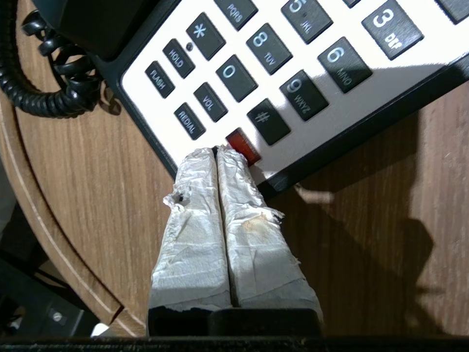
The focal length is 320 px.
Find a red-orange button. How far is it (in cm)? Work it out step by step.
Location: (244, 144)
Edge pixels: (232, 132), (254, 163)
Size in pixels = sqrt((254 - 232)^2 + (163 - 132)^2) = 38 px
Real size: about 1.6 cm
Depth = focal length * real size / size in pixels = 320 * 1.6 / 38 = 13.5 cm
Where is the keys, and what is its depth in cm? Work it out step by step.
Location: (245, 74)
Edge pixels: (225, 62), (247, 94)
Size in pixels = sqrt((247 - 225)^2 + (94 - 62)^2) = 39 px
Real size: about 1.5 cm
Depth = focal length * real size / size in pixels = 320 * 1.5 / 39 = 12.3 cm
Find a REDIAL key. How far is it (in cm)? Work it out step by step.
Location: (190, 121)
Edge pixels: (179, 107), (200, 136)
Size in pixels = sqrt((200 - 179)^2 + (136 - 107)^2) = 36 px
Real size: about 1.6 cm
Depth = focal length * real size / size in pixels = 320 * 1.6 / 36 = 14.2 cm
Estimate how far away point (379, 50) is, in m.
0.098
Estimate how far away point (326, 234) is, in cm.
15.8
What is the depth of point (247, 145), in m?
0.128
